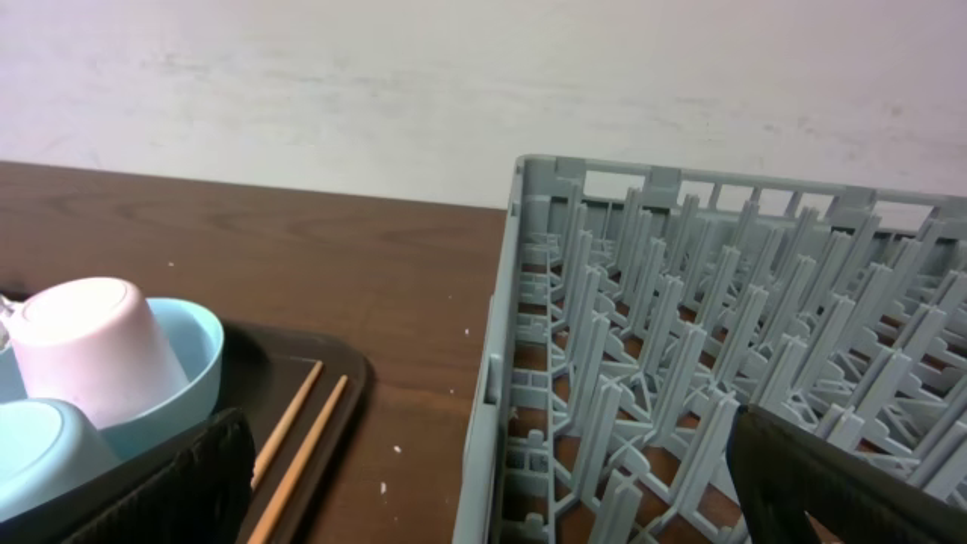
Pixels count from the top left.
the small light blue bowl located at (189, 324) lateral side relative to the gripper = left
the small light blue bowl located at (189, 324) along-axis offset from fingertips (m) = 0.200
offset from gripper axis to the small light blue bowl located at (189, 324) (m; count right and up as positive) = [-0.189, -0.092]
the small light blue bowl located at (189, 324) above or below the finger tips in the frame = above
